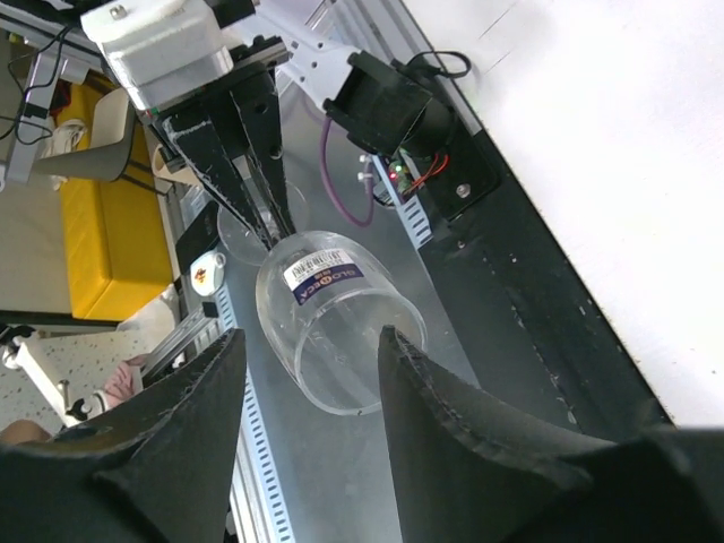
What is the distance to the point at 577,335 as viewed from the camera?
1.440 ft

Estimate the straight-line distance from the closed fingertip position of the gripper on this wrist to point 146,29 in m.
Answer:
0.121

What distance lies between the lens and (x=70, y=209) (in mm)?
2607

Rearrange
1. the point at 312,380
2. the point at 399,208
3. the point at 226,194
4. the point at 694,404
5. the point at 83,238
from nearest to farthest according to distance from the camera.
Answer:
the point at 312,380 < the point at 226,194 < the point at 694,404 < the point at 399,208 < the point at 83,238

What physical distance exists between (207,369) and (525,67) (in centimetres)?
49.4

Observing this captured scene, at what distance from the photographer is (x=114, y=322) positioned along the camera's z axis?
258.0 cm

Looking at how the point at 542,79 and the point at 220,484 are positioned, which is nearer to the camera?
the point at 220,484

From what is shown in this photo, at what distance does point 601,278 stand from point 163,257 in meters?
2.434

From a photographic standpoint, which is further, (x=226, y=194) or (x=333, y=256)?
(x=226, y=194)

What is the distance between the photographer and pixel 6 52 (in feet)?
9.626

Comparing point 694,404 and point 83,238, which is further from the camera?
point 83,238

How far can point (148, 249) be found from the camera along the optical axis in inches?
97.51

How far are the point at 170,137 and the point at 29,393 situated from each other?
2.451m

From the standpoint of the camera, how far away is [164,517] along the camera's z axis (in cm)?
6.3

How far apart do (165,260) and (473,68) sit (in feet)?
7.553

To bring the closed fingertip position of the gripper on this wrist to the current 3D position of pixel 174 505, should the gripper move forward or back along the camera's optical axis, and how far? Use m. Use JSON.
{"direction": "back", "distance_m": 0.081}

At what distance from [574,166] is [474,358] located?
20.1cm

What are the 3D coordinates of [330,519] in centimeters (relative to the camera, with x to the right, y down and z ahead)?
(-3.9, 30.6, 59.5)

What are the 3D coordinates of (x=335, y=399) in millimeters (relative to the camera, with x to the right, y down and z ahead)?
(-10, 47, 177)

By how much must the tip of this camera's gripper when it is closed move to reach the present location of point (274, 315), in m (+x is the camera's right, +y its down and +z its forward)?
(-0.020, -0.002, 0.045)

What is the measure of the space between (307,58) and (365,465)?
44.5 cm

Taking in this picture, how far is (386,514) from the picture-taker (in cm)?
54.4

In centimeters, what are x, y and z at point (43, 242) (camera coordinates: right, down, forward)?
(-176.0, -16.0, 253.4)

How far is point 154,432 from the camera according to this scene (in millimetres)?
69

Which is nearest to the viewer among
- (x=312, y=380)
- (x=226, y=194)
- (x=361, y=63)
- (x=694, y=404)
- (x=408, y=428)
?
(x=408, y=428)

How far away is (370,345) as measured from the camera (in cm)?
17.2

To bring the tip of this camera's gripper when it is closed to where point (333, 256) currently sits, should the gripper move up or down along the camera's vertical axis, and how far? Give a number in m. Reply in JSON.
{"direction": "up", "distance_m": 0.025}
